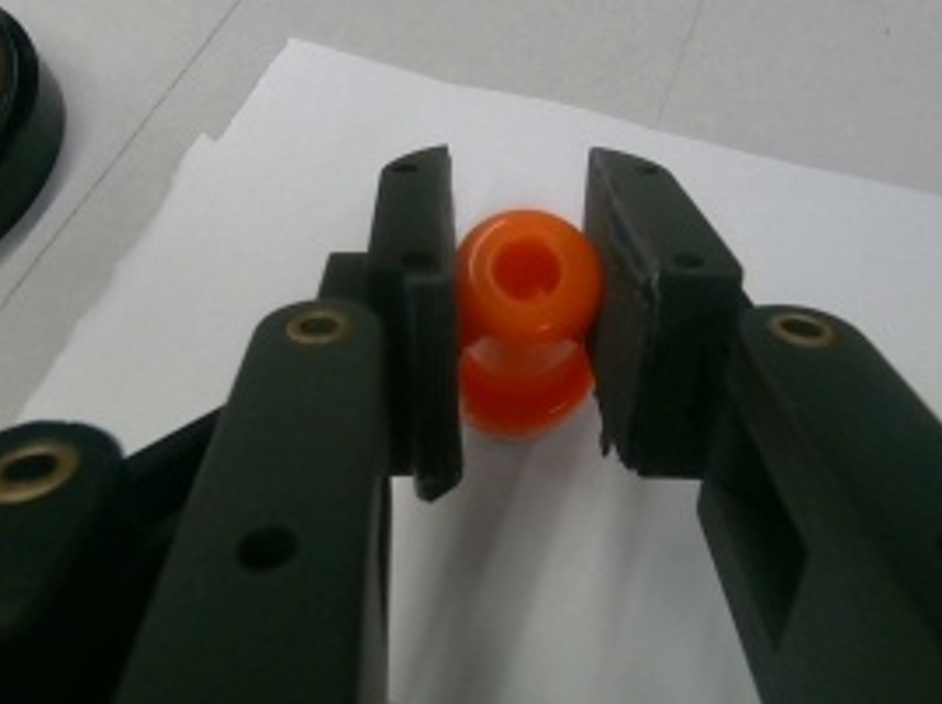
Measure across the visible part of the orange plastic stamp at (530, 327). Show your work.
True span ≈ 3.1 cm
Endpoints: (530, 211), (530, 436)
Span in the image = 436 - 211 = 225 px
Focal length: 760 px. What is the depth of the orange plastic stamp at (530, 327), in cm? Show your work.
Depth = focal length × true span / span in the image = 760 × 3.1 / 225 = 10.5 cm
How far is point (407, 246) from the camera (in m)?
0.081
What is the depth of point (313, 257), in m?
0.129
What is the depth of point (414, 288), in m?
0.077
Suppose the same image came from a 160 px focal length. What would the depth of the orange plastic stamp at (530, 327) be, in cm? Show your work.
Depth = focal length × true span / span in the image = 160 × 3.1 / 225 = 2.2 cm
